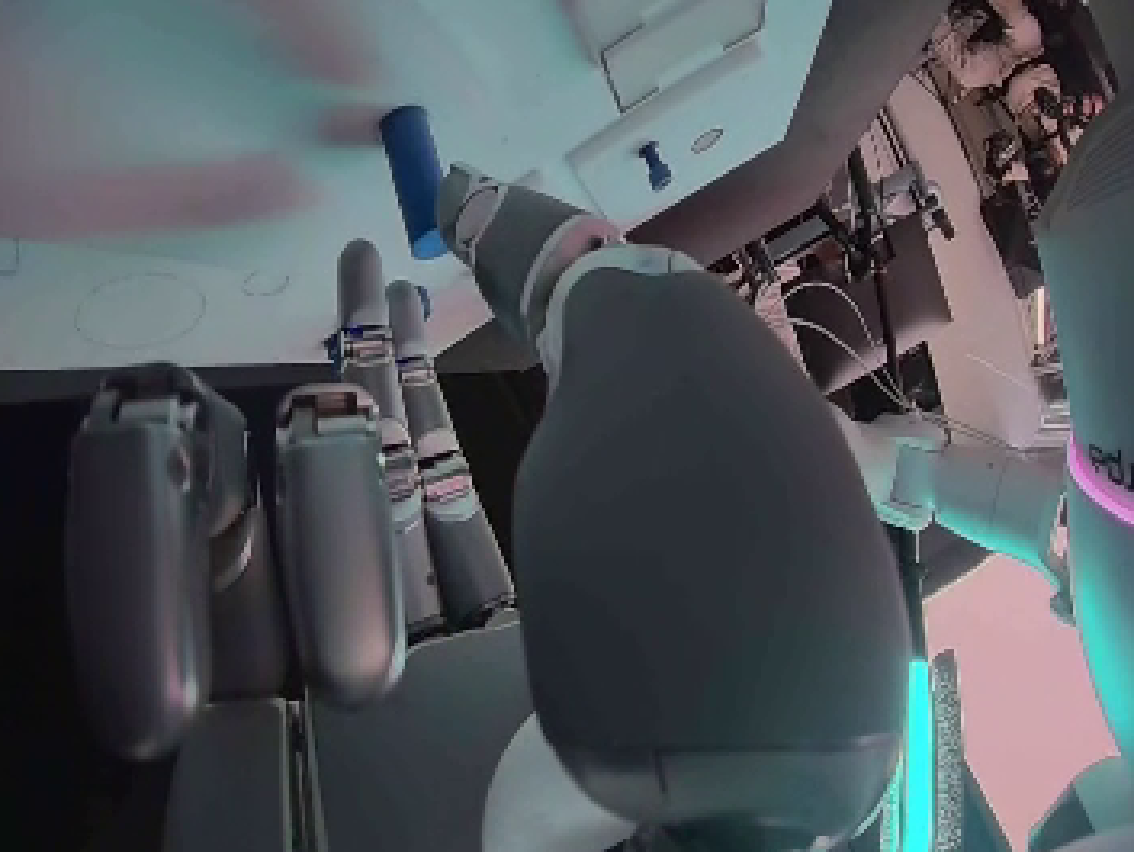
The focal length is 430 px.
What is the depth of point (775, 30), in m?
0.172
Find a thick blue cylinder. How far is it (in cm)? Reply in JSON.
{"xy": [406, 133], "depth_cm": 12.7}
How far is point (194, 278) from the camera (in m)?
0.157
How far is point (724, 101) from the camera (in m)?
0.210
